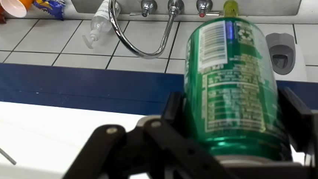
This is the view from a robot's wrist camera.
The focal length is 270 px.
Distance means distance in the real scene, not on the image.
For the log: distance between the spot at (103, 113) and the spot at (83, 99)? Round it. Write numbers in words.
four centimetres
How far back from the lens is the spot at (214, 41)? Round it. Write numbers in words.
fifteen centimetres
Need to know if the spot at (103, 113) is further from the camera than the spot at (119, 29).
no
What's the range from the camera to the spot at (111, 16)? Round it. Write numbers in words.
seventy centimetres
What depth does the camera see the spot at (83, 99) at? Round it. Write numbers in words.
thirty-six centimetres
Judging from the image, how far is the spot at (59, 51) from the spot at (119, 29)? Round it. Write numbers in words.
forty centimetres
Range to the spot at (59, 51)? Round it. Write numbers in words.
one hundred centimetres
Find the distance between the spot at (56, 140) and the camera. Round it. Write numbers in words.
forty-four centimetres
